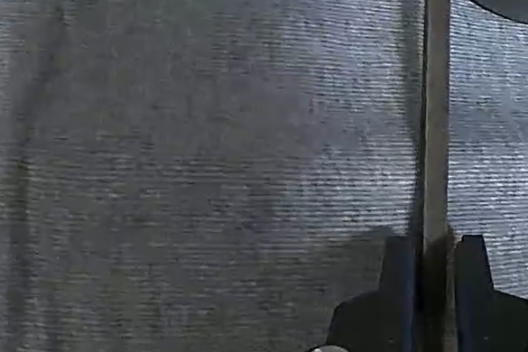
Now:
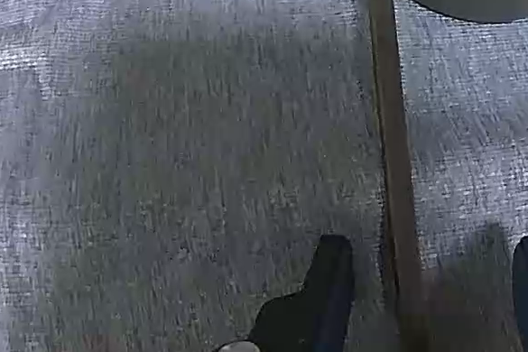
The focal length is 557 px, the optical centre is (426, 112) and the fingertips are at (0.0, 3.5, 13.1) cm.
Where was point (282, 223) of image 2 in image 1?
[322, 195]
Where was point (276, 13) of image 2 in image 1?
out of view
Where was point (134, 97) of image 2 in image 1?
[170, 43]
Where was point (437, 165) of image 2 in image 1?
[475, 155]
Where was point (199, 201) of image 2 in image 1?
[237, 164]
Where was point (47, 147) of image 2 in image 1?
[67, 84]
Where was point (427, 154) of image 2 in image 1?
[466, 143]
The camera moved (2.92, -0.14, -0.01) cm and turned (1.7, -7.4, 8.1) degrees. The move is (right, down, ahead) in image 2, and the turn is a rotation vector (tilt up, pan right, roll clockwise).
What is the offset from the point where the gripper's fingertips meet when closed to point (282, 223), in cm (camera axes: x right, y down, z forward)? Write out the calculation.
In image 1: (322, 195)
Lens distortion: small
With the camera's turn undone = (322, 195) rotated by (-1.7, 7.4, -8.1) degrees = (408, 219)
Parallax in x = 408 - 282 = 126 px
Pixels from centre = 408 - 426 = -18 px
Depth = (focal length × move right - pixels from centre × move ahead) / parallax = (557 × 2.92 - (-18) × (-0.01)) / 126 = (1626.44 - 0.18) / 126 = 1626.26 / 126 = 12.9 cm
Right of the camera ≈ -3.5 cm
Down from the camera ≈ 2.7 cm
From the fingertips = (right, down, depth) - fingertips = (-3.5, 2.7, 12.9) - (0.0, 3.5, 13.1) = (-3.5, -0.8, -0.2) cm
Between the fingers? maybe
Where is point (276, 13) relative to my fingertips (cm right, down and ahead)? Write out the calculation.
In image 1: out of view, so can't triangulate
Depth by eye ≈ 15.0 cm
Right of the camera ≈ -4.2 cm
Down from the camera ≈ -2.8 cm
From the fingertips = (right, down, depth) - fingertips = (-4.2, -2.8, 15.0) - (0.0, 3.5, 13.1) = (-4.2, -6.3, 1.9) cm
Between the fingers? no
